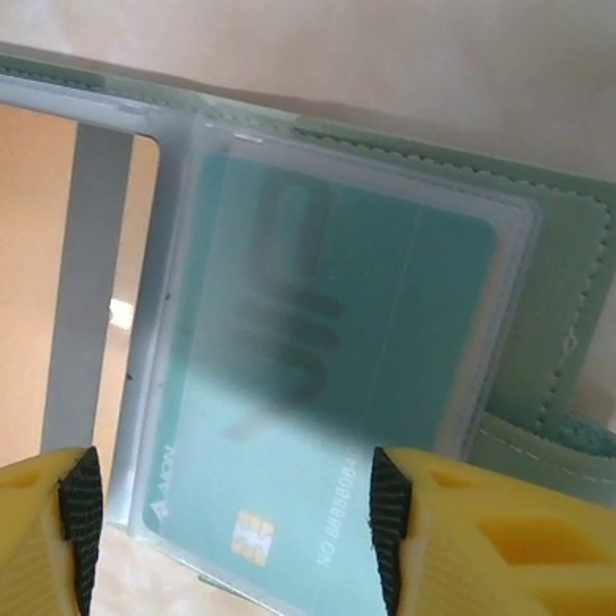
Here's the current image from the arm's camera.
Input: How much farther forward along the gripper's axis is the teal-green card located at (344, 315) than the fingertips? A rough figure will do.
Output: 3 cm.
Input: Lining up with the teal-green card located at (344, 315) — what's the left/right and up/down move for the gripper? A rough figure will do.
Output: 2 cm to the right; 1 cm up.
